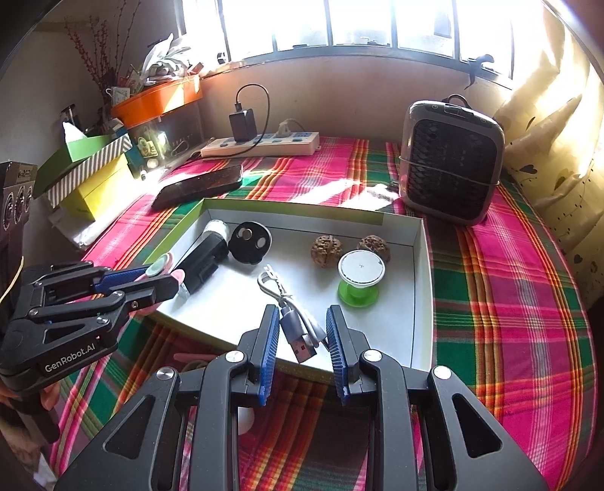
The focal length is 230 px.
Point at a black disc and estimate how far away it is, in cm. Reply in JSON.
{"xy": [250, 240], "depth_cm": 21.7}
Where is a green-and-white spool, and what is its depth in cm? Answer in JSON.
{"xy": [358, 278], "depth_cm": 15.6}
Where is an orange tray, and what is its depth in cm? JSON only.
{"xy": [155, 99], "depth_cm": 37.3}
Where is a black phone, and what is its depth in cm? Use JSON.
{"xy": [200, 185], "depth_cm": 33.8}
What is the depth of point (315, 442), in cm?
11.0
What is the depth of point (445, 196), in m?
0.213
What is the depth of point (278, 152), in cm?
40.8
